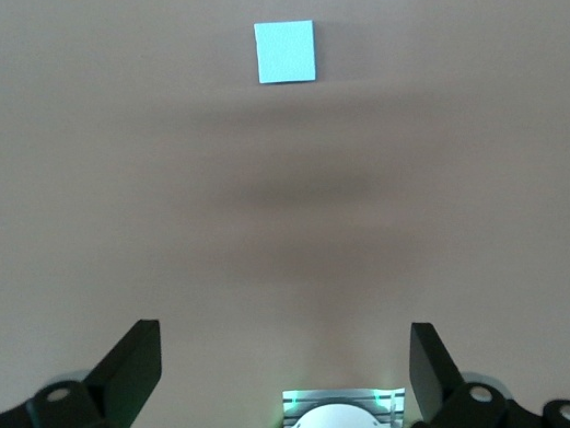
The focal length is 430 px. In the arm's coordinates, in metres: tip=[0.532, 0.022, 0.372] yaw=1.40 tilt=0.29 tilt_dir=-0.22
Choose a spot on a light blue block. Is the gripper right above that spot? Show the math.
Light blue block: at (285, 44)
Going straight down, the gripper lands at: (309, 106)
Gap right in the image ≈ -0.022 m
Gap up in the image ≈ 0.078 m
Image right, in the arm's axes = (cos(yaw), sin(yaw)) = (cos(1.40), sin(1.40)) = (0.170, 0.985)
Image up, in the arm's axes = (-sin(yaw), cos(yaw)) = (-0.985, 0.170)
Move = gap right × image right + gap up × image up = -0.022 × (0.170, 0.985) + 0.078 × (-0.985, 0.170) = (-0.081, -0.008) m
Target = tip + move = (0.532, 0.022) + (-0.081, -0.008) = (0.451, 0.014) m
Length of the move = √((-0.081)² + (-0.008)²) = 0.081 m
Lined up (within 0.02 m)? 0.081 ≥ 0.02, so no
